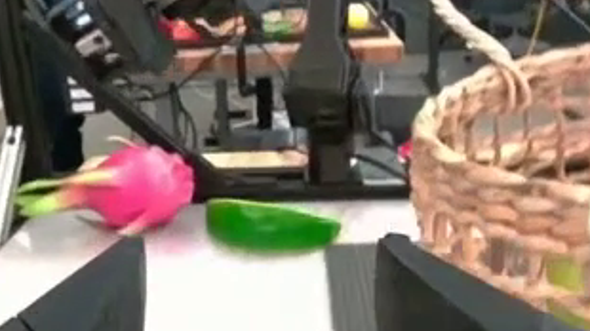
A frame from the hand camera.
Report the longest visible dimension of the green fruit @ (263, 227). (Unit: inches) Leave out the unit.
5.4

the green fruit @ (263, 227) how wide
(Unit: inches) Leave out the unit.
1.9

